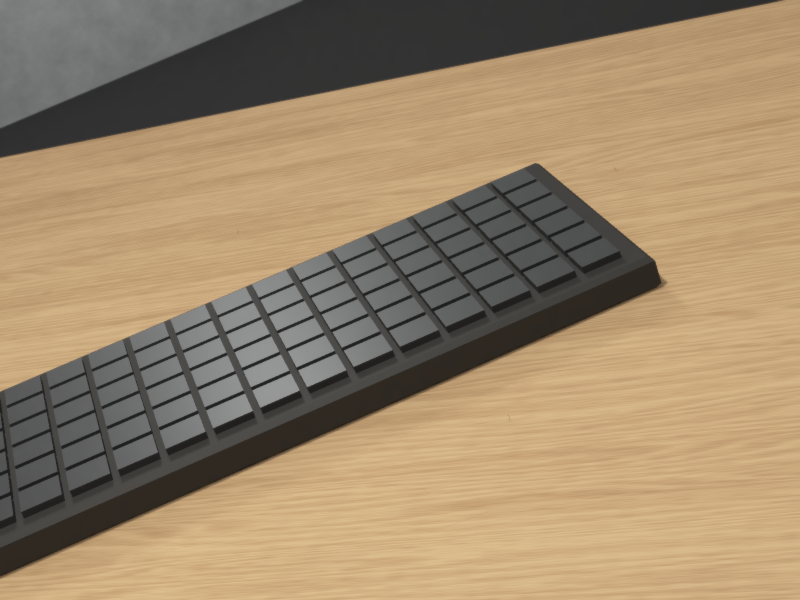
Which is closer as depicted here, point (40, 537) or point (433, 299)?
point (40, 537)

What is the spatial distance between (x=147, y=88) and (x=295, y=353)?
116.21 inches

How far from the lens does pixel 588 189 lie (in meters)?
0.75

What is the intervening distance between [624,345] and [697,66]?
25.8cm

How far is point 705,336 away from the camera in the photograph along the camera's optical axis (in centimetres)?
60.5

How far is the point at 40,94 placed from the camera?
3635 millimetres

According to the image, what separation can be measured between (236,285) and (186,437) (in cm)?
16.2

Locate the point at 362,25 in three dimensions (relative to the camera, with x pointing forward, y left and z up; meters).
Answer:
(3.430, 0.076, 0.556)

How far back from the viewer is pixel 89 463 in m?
0.64

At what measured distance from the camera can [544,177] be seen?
0.74 meters

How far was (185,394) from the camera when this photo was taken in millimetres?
662

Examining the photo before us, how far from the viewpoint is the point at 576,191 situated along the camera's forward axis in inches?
29.48

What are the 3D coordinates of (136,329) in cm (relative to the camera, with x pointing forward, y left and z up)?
(77.3, 12.0, -1.3)

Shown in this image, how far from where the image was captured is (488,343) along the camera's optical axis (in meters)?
0.64

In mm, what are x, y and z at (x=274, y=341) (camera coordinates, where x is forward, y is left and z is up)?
(682, 51, -17)

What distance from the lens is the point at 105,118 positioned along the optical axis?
344.3 centimetres

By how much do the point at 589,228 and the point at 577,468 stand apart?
0.14m

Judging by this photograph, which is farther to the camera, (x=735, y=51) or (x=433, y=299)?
(x=735, y=51)

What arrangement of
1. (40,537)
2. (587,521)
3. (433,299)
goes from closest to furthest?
1. (587,521)
2. (40,537)
3. (433,299)

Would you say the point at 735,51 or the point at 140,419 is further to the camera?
the point at 735,51

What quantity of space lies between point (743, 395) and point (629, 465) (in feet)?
0.16

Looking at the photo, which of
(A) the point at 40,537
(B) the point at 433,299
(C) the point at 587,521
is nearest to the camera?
(C) the point at 587,521

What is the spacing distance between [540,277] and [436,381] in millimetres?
58
